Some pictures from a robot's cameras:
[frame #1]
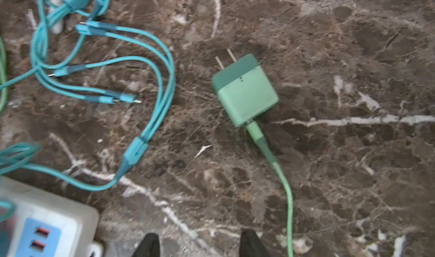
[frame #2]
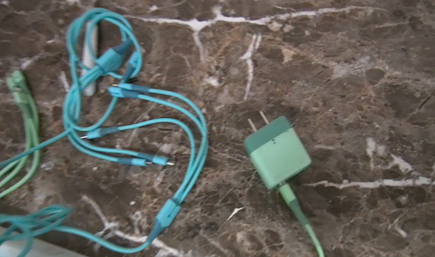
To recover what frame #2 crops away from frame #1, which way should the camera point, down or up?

down

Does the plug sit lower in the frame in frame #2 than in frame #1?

yes

